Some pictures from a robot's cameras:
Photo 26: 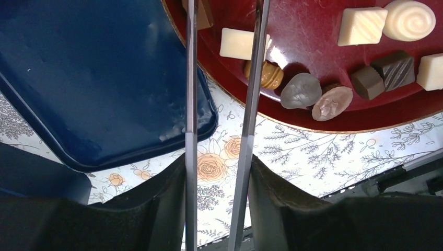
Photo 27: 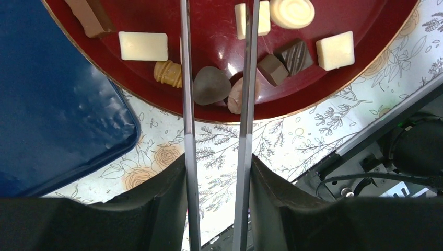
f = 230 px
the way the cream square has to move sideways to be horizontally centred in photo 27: right.
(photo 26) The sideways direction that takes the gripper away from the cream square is left.
